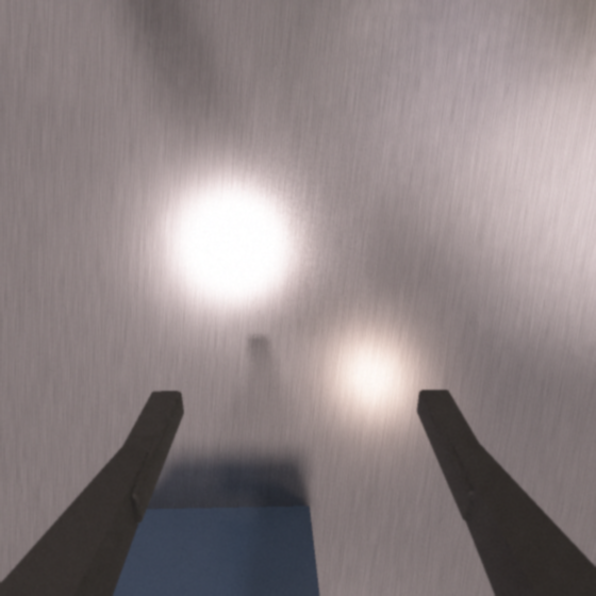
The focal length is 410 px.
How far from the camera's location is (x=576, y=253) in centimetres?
28.8

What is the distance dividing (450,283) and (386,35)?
6.59 inches

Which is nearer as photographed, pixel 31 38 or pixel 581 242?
pixel 31 38

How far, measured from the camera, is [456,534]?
312 millimetres

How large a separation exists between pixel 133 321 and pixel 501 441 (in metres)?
0.278

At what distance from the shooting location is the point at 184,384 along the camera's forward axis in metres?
0.288

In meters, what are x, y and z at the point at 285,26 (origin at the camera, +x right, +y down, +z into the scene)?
(-0.008, -0.172, 0.261)

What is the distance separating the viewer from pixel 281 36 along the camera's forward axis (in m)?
0.262

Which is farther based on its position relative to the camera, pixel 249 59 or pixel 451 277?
pixel 451 277

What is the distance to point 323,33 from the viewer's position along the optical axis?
0.263 meters

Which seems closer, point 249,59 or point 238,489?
point 249,59

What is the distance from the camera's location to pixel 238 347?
286mm

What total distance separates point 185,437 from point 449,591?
9.25 inches

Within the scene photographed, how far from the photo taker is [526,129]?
27.6 cm

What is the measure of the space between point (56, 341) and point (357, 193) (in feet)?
0.743

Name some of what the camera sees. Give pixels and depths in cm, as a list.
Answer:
- block (221, 553): 25.6 cm

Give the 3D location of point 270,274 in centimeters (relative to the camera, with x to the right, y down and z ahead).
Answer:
(-1.8, -1.6, 28.1)

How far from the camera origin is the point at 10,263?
0.272m
